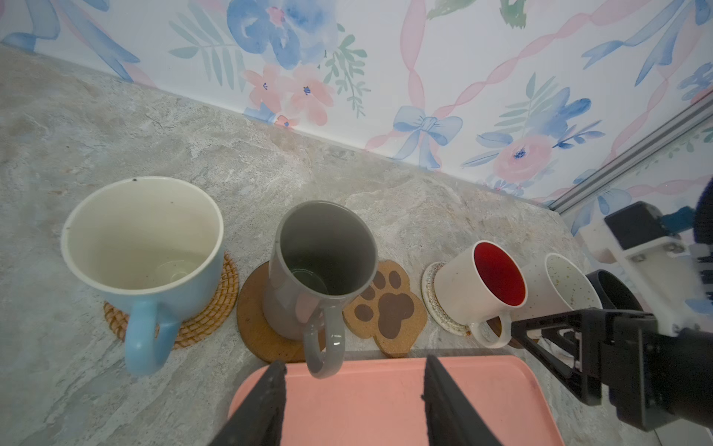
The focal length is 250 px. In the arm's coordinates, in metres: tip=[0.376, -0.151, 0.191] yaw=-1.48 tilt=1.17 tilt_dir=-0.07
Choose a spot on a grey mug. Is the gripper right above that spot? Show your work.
Grey mug: at (320, 270)
Going straight down, the gripper lands at: (276, 415)
Error right in the image ≈ 0.021 m
Error up in the image ≈ 0.124 m
Image right, in the arm's axes = (cos(yaw), sin(yaw)) = (cos(-1.48), sin(-1.48)) = (0.091, -0.996)
Image up, in the arm's axes = (-sin(yaw), cos(yaw)) = (0.996, 0.091)
Move = error right × image right + error up × image up = 0.021 × (0.091, -0.996) + 0.124 × (0.996, 0.091) = (0.125, -0.010) m
Target = tip + move = (0.376, -0.151) + (0.125, -0.010) = (0.501, -0.161) m
Distance to move = √(0.125² + (-0.010)²) = 0.125 m
Lined up (within 0.02 m)? 0.125 ≥ 0.02, so no
